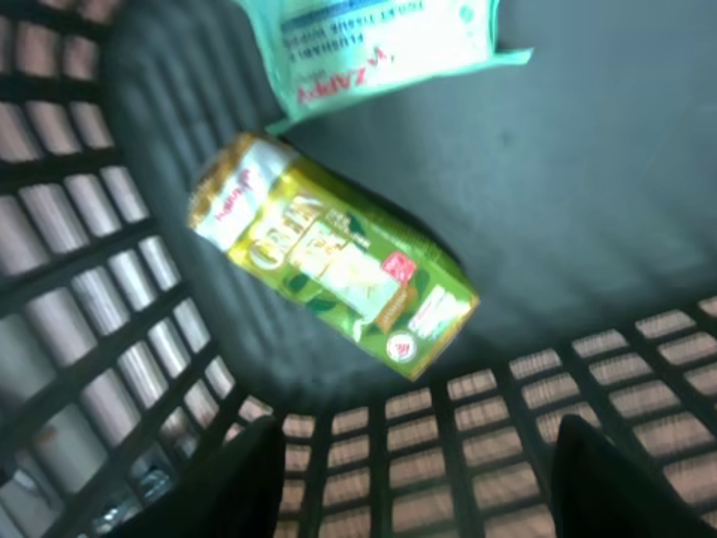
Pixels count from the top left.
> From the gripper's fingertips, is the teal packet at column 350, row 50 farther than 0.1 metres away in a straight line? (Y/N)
Y.
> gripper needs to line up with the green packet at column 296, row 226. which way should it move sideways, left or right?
Left.
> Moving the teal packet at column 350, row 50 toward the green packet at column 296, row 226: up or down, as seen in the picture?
Down.
